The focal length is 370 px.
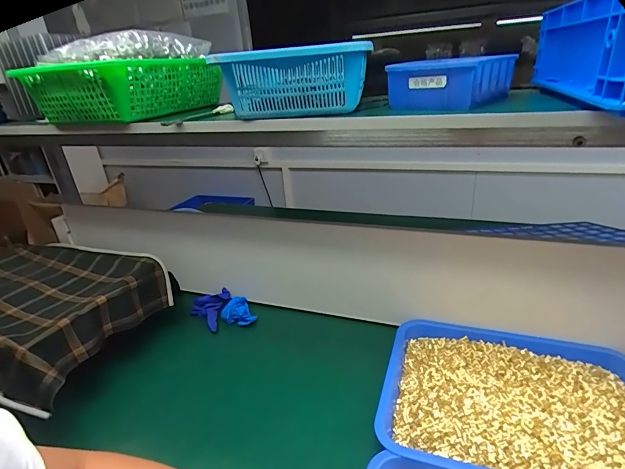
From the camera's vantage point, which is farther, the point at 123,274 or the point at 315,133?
the point at 123,274

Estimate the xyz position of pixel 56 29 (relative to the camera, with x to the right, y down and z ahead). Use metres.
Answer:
(-0.530, -0.424, 0.774)

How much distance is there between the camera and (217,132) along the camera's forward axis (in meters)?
0.599

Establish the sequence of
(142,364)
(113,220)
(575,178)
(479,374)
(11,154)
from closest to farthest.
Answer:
1. (479,374)
2. (142,364)
3. (113,220)
4. (575,178)
5. (11,154)

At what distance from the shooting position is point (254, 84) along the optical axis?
530 mm

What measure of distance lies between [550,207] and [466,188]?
1.422ft

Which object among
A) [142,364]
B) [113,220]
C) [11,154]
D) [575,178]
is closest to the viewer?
[142,364]

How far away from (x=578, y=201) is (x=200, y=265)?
194.7 centimetres

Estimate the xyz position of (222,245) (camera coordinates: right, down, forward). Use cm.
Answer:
(-20.9, 2.5, 86.4)

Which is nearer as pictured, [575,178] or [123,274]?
[123,274]

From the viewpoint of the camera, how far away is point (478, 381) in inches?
23.93

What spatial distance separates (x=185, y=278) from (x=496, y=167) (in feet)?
5.466

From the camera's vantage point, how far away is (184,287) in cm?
96.3

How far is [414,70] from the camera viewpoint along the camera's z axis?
50.7 centimetres

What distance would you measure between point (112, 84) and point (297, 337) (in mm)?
593

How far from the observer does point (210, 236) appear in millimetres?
858

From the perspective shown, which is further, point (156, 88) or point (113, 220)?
point (113, 220)

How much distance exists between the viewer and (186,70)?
0.712 metres

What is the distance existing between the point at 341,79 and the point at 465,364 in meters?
0.507

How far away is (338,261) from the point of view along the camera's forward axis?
0.798 meters

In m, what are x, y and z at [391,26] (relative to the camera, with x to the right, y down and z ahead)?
(0.526, -1.386, 2.489)

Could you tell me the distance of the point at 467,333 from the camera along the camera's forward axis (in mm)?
724

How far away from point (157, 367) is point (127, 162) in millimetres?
2072
